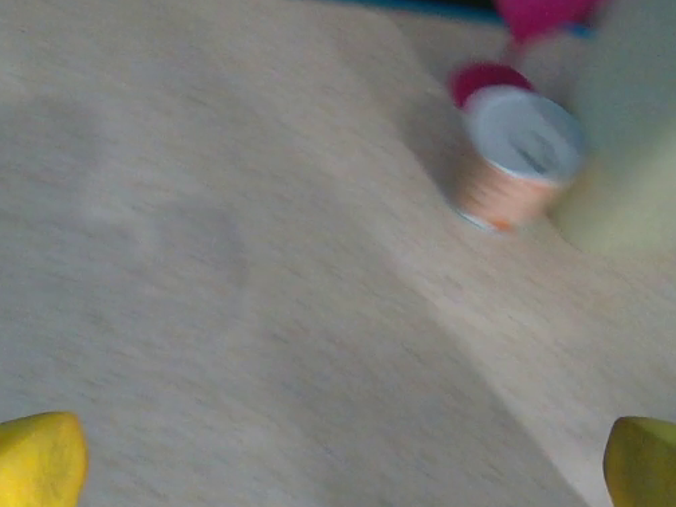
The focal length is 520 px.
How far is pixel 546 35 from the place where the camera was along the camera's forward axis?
37.7cm

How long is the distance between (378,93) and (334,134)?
6.0cm

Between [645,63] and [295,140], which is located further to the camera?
[295,140]

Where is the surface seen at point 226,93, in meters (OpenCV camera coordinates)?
(-0.088, -0.126, 0.409)

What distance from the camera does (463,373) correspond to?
1.032 feet

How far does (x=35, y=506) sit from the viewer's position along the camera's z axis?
0.081 m

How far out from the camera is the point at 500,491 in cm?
28.3

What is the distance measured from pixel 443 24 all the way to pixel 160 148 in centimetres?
28.1

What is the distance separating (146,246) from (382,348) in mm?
164

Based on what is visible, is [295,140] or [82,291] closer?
[82,291]

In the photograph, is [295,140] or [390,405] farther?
[295,140]

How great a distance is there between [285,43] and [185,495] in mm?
354

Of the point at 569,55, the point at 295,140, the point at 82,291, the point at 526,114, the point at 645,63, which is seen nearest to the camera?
the point at 645,63

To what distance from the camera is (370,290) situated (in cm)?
33.6

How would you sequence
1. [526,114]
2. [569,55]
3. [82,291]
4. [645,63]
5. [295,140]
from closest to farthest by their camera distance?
[645,63], [82,291], [526,114], [295,140], [569,55]

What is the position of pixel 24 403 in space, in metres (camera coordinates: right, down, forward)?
(-0.171, 0.082, 0.281)

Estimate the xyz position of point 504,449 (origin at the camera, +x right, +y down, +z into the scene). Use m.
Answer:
(0.094, 0.111, 0.295)

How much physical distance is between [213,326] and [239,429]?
0.207 ft

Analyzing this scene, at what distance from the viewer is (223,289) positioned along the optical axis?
0.326 metres

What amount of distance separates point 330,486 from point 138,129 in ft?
0.916

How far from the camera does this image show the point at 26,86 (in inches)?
15.48

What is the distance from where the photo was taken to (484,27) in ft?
1.583

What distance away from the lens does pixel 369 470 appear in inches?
11.12
